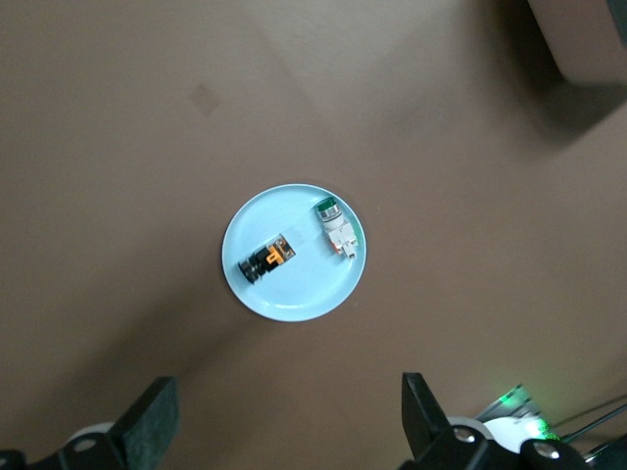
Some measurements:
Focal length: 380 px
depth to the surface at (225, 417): 55.5 centimeters
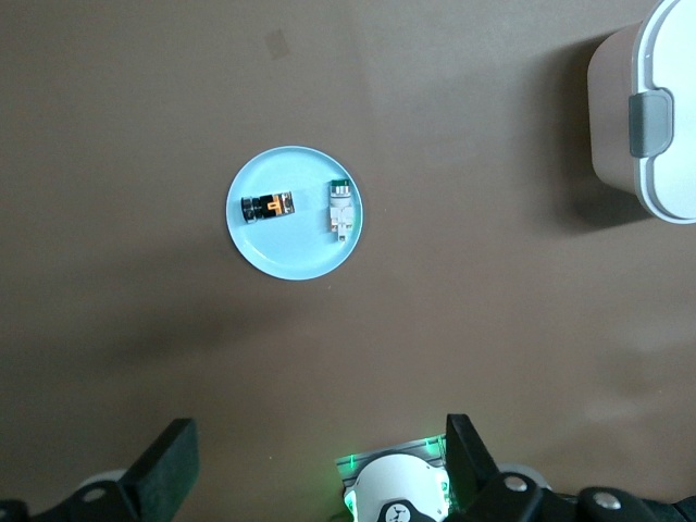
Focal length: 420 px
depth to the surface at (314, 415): 69.7 centimeters
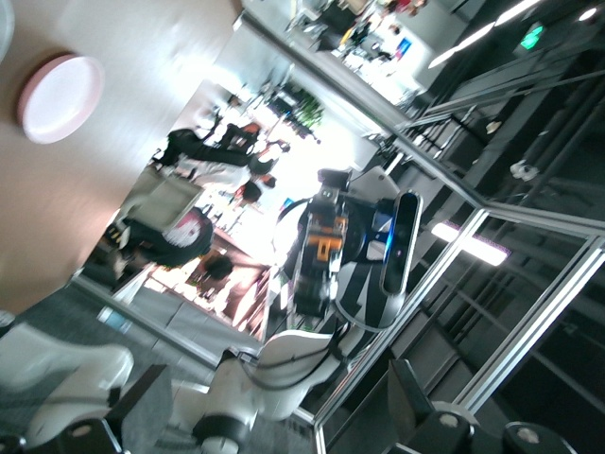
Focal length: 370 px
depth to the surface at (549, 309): 88.1 centimeters
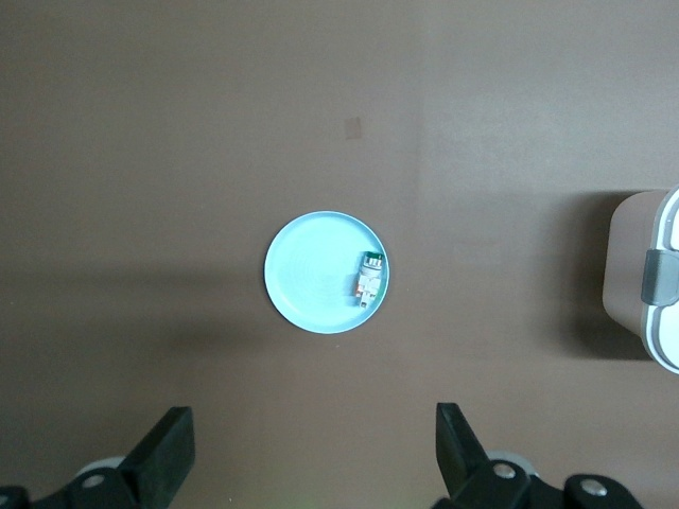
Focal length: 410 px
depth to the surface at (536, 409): 65.0 centimeters
